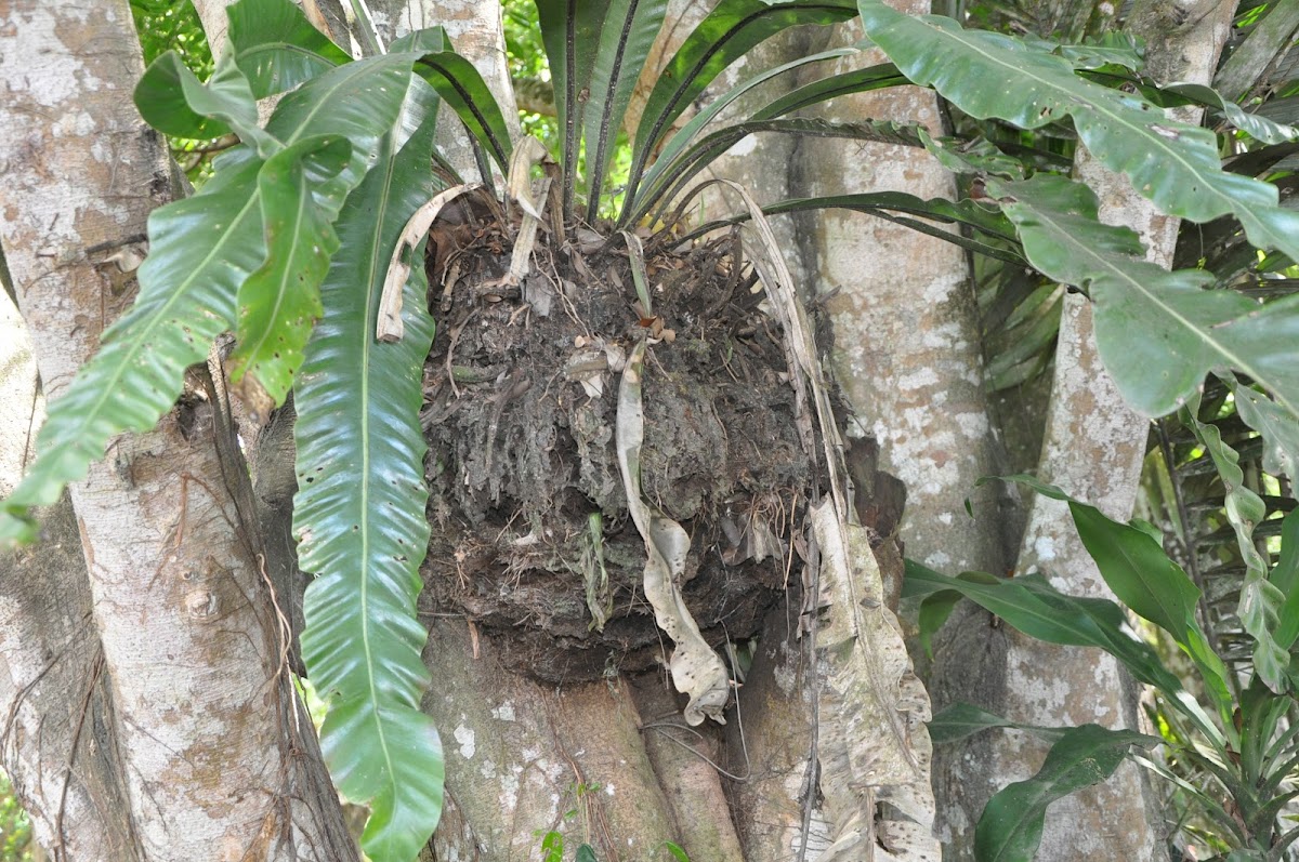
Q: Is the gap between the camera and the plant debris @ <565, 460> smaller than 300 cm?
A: yes
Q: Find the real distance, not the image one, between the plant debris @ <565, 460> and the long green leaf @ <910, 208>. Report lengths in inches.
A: 16.4 in
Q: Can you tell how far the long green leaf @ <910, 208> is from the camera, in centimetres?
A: 142.7 cm
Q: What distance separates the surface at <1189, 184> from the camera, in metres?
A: 1.067 m
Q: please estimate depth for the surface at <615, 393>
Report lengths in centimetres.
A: 135.1 cm
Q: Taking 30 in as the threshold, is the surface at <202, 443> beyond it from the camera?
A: yes
